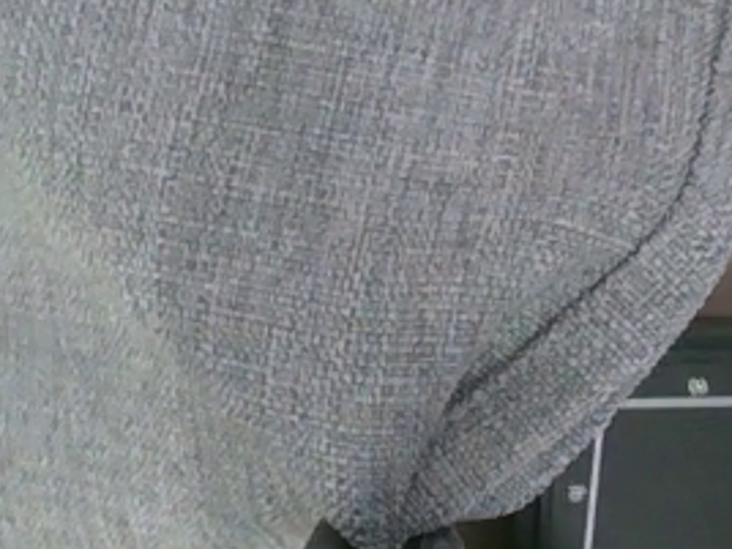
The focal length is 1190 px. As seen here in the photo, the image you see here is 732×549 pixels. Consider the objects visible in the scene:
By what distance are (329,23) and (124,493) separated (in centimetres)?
9.1

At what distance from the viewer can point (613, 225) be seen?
19.3cm

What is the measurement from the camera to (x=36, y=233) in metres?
0.203

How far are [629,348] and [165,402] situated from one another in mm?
82

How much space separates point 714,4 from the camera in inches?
7.48

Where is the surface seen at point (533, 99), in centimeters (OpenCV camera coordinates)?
(2.7, -2.8, 19.4)

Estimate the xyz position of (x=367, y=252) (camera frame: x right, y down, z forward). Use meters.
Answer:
(0.000, -0.003, 0.199)

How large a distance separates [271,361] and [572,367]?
0.168 ft

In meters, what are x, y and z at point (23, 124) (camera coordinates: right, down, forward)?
(-0.056, -0.024, 0.198)

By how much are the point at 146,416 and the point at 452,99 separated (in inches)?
3.05

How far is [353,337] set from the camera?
0.201m

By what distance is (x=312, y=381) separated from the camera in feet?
0.665

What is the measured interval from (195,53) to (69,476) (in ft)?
0.260

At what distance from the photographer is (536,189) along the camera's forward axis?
195 mm

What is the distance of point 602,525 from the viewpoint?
0.716 ft

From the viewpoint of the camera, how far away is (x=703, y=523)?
8.67 inches

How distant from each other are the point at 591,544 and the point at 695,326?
0.045m

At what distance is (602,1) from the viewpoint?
19.1 centimetres
